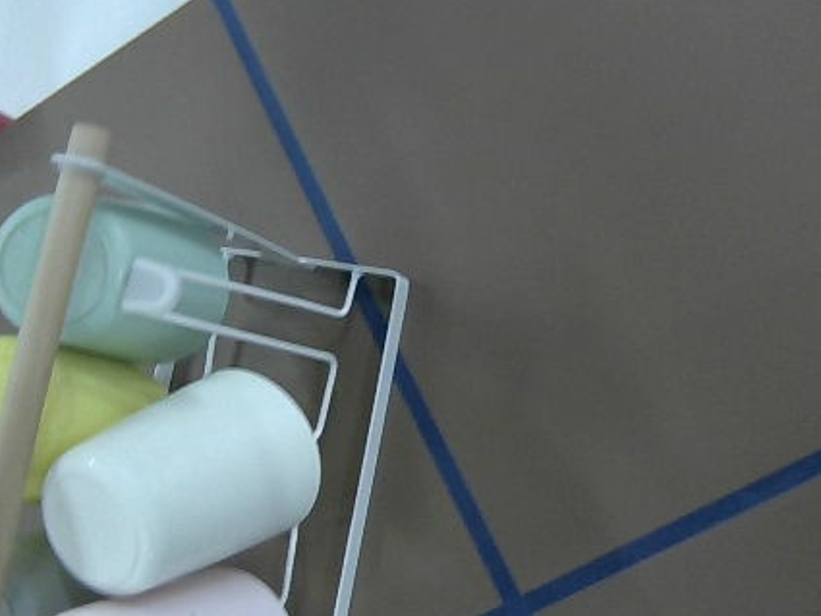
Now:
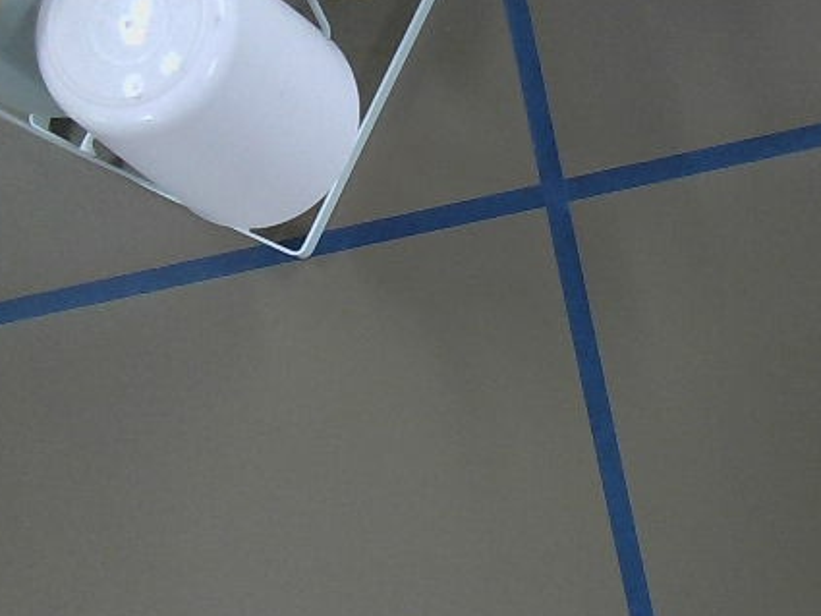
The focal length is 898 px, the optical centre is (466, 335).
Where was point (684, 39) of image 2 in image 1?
[591, 444]
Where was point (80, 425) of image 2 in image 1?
out of view
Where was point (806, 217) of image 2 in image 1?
[749, 582]
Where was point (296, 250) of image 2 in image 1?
out of view
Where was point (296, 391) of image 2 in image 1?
out of view
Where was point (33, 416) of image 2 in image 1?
out of view
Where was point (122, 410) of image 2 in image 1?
out of view
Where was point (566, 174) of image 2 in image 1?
[522, 590]
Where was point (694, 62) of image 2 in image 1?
[605, 462]
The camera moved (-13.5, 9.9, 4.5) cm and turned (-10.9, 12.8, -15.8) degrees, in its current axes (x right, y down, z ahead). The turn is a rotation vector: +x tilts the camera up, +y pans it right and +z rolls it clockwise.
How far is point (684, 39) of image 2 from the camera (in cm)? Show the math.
Same point in image 1: (591, 444)
Lens distortion: small
Without the rotation = (591, 444) rotated by (10.9, -12.8, 15.8) degrees = (381, 276)
Parallax in x = 381 - 684 = -303 px
Pixels from centre = 381 - 466 = -85 px
Depth = (focal length * move right - pixels from centre * move ahead) / parallax = (898 * (-13.5) - (-85) * 4.5) / (-303) = (-12123 - (-382.5)) / (-303) = -11740.5 / (-303) = 38.7 cm
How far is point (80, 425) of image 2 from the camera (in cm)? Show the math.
Same point in image 1: out of view, so can't triangulate
Depth by eye: about 40.2 cm
